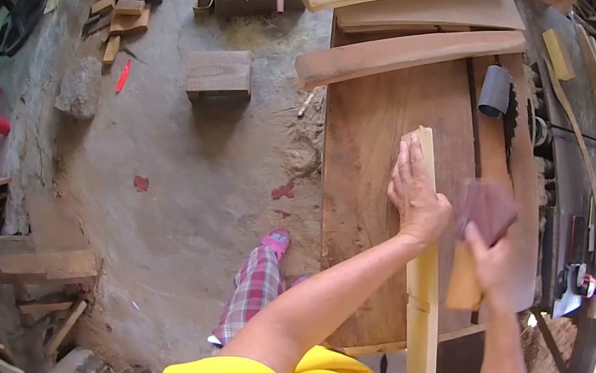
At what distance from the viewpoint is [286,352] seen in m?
0.26

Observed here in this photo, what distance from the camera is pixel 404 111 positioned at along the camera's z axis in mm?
472

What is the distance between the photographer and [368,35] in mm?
469

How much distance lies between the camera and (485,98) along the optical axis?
0.47 metres

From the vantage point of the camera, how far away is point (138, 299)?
121.6 centimetres

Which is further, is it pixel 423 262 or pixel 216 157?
pixel 216 157

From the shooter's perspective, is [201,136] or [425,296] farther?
[201,136]

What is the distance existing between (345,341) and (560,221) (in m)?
0.67

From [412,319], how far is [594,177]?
74.3 cm

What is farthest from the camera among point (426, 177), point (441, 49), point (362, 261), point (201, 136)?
point (201, 136)

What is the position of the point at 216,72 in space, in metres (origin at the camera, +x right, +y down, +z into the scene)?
(-0.359, -0.459, 1.149)

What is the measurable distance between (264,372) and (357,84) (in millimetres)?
428

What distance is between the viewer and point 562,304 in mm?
556

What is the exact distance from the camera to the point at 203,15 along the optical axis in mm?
1346

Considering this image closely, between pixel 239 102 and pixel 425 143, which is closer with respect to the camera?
pixel 425 143

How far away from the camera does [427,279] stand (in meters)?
0.39

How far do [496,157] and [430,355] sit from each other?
1.311ft

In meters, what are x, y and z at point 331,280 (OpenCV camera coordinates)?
(0.035, 0.105, 0.324)

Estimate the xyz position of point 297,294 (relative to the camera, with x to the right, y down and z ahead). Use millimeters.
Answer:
(-4, 117, 314)

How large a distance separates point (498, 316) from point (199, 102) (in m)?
1.35

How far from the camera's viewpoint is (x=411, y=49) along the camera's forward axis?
451 millimetres

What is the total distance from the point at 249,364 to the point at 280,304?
0.10 meters

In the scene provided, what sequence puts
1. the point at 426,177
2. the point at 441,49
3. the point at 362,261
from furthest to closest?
the point at 441,49, the point at 426,177, the point at 362,261
